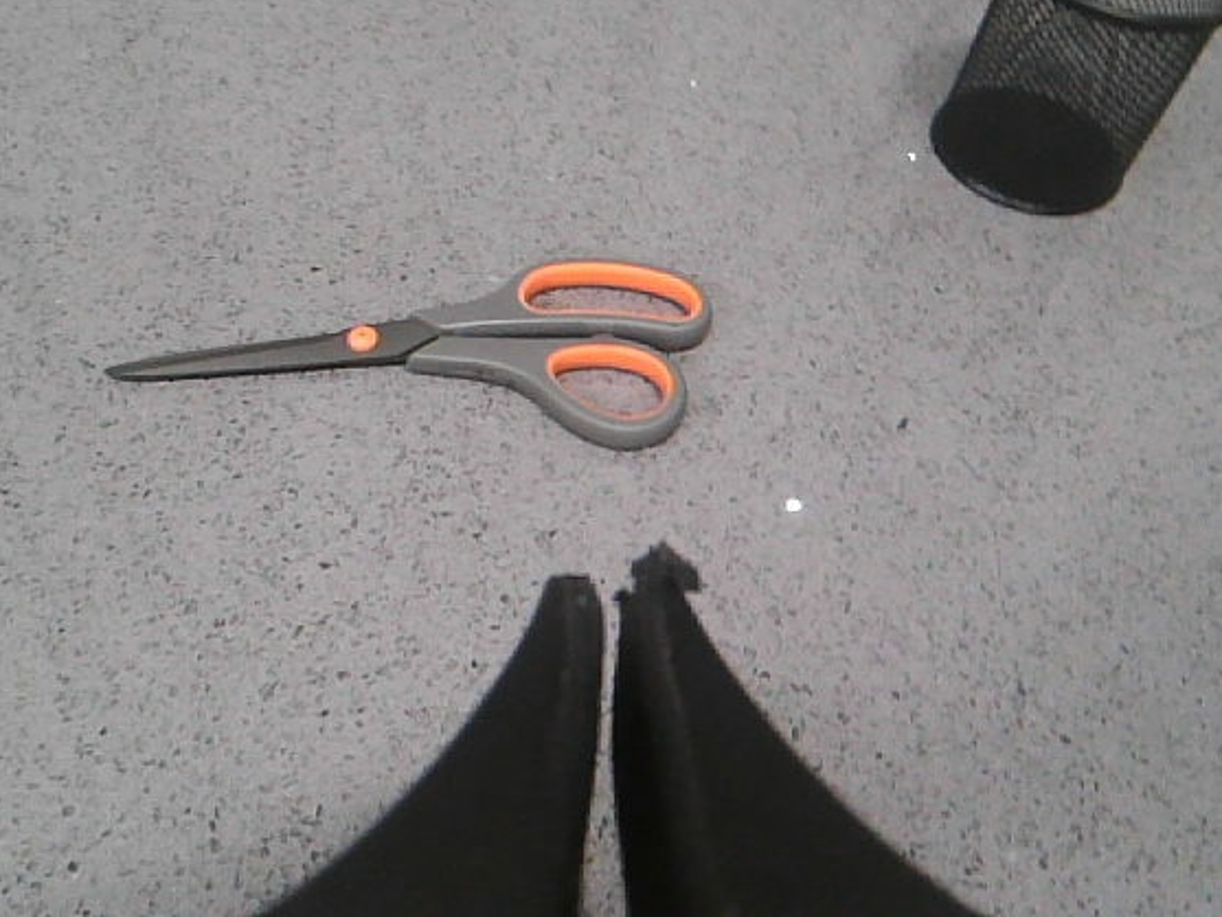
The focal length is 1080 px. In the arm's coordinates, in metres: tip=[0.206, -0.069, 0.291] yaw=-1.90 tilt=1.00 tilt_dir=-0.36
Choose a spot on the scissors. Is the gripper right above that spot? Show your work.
Scissors: at (518, 345)
Where the gripper would land: below the image
Error right in the image ≈ -0.017 m
Error up in the image ≈ 0.175 m
Image right, in the arm's axes = (cos(yaw), sin(yaw)) = (cos(-1.90), sin(-1.90)) = (-0.323, -0.946)
Image up, in the arm's axes = (-sin(yaw), cos(yaw)) = (0.946, -0.323)
Move = error right × image right + error up × image up = -0.017 × (-0.323, -0.946) + 0.175 × (0.946, -0.323) = (0.171, -0.040) m
New position = tip + move = (0.206, -0.069) + (0.171, -0.040) = (0.377, -0.109) m
Distance to move = √(0.171² + (-0.040)²) = 0.176 m
Lined up (within 0.02 m)? 0.176 ≥ 0.02, so no
